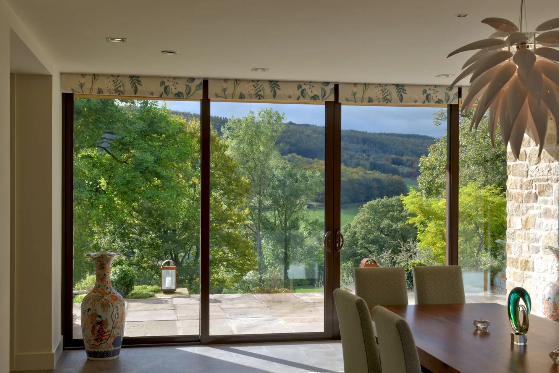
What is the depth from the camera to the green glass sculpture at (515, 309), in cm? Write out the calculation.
Edge pixels: (520, 287), (516, 333)
Real size parallel to the image plane ~ 23.8 cm
Size in the image = sqrt((520 - 516)**2 + (333 - 287)**2) = 46 px
Focal length ~ 590 px
Depth = focal length * real size / size in the image = 590 * 23.8 / 46 = 305.3 cm
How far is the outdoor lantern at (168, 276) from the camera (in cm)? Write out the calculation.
Edge pixels: (168, 259), (168, 292)
Real size parallel to the image plane ~ 32.2 cm
Size in the image = 292 - 259 = 33 px
Depth = focal length * real size / size in the image = 590 * 32.2 / 33 = 575.7 cm
